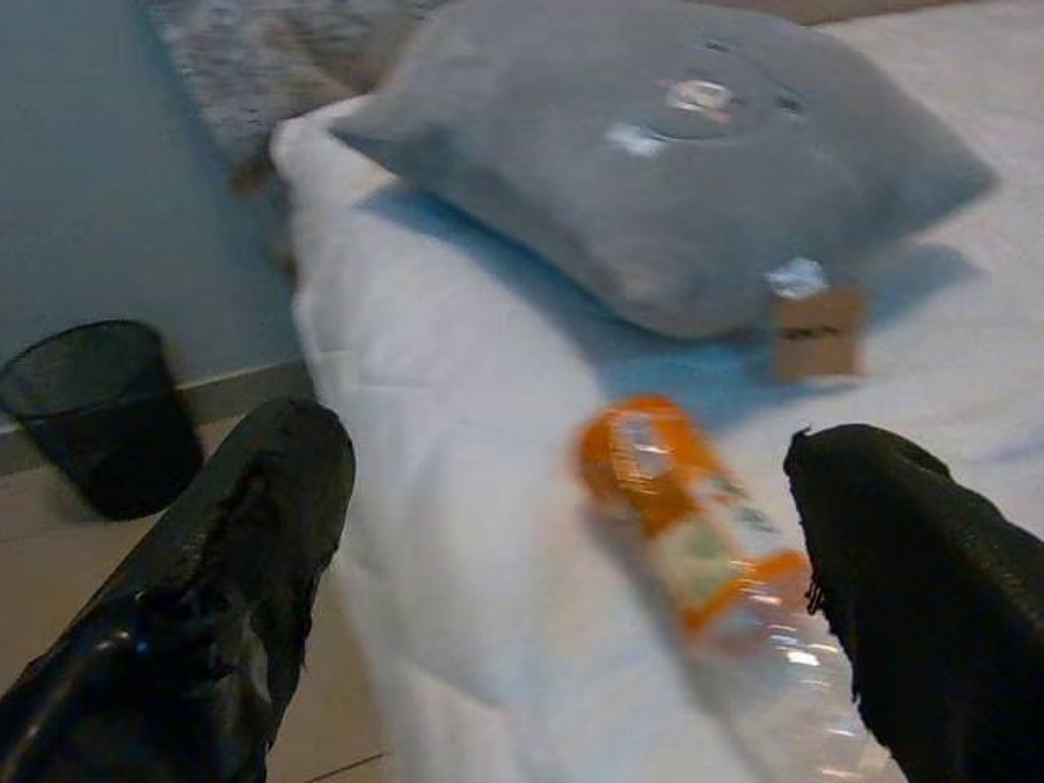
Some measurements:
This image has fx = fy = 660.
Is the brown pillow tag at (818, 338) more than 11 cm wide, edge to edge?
no
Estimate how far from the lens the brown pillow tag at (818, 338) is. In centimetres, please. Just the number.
35.0
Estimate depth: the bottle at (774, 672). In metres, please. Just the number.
0.242
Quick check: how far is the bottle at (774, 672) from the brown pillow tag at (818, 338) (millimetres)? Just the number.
182
